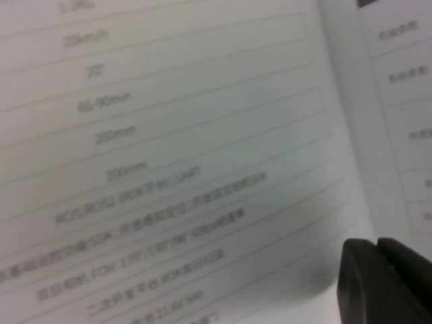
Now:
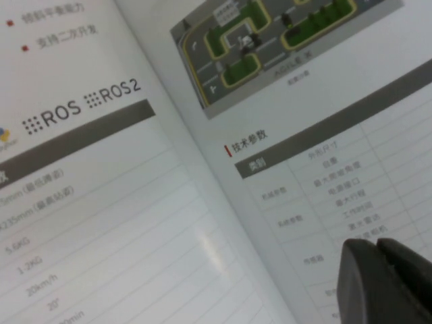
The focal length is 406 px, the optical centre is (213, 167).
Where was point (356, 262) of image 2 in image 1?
on the gripper
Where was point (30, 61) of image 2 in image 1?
out of view
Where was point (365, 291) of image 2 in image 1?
on the gripper
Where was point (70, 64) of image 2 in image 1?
out of view
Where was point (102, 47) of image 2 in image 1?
out of view
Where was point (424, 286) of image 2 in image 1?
on the gripper
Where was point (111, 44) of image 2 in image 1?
out of view
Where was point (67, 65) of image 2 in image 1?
out of view
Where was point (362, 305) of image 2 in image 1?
on the gripper
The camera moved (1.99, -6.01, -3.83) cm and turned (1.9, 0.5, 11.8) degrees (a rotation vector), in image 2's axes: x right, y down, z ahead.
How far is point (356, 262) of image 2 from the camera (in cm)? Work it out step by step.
In image 1: it moves with the camera, so can't triangulate
Estimated depth ≈ 9.7 cm
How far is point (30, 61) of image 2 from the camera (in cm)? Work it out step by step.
In image 1: out of view, so can't triangulate
Estimated depth ≈ 16.8 cm
